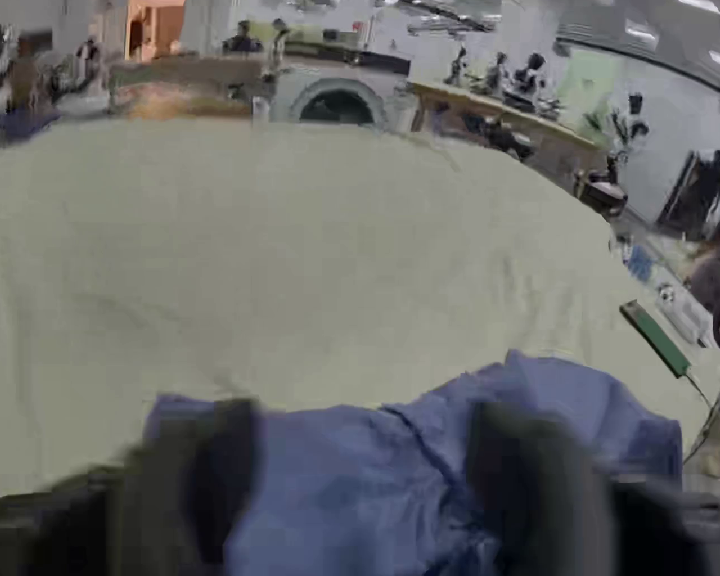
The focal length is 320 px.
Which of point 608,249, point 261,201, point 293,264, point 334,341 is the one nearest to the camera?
point 334,341

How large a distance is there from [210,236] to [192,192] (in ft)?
0.395

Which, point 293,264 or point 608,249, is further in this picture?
point 608,249

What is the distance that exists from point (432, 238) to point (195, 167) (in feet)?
1.349

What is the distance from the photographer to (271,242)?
1.190ft

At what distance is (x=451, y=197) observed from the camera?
2.041 ft

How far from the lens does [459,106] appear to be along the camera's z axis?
1.324 metres

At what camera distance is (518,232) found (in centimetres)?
57.2

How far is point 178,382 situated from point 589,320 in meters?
0.514

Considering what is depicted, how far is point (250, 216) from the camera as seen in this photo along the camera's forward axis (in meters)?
0.395

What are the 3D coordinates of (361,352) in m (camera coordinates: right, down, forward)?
(0.001, 0.056, 0.273)

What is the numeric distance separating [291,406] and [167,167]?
45.8cm

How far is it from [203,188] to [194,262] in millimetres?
181

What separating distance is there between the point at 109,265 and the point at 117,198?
0.516 feet

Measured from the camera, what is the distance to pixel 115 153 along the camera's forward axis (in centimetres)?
45.4

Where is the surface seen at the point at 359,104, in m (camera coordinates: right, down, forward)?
(-0.003, -0.816, 1.270)

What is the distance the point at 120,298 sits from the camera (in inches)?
9.45

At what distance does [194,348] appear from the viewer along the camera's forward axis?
0.231 metres

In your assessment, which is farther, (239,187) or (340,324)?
(239,187)

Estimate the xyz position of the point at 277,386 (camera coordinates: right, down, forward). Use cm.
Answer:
(-6.1, 7.4, 22.9)

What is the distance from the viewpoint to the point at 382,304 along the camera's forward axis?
328 millimetres

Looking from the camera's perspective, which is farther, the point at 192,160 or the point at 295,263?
the point at 192,160

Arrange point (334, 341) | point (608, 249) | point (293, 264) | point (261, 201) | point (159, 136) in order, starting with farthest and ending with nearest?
1. point (608, 249)
2. point (159, 136)
3. point (261, 201)
4. point (293, 264)
5. point (334, 341)
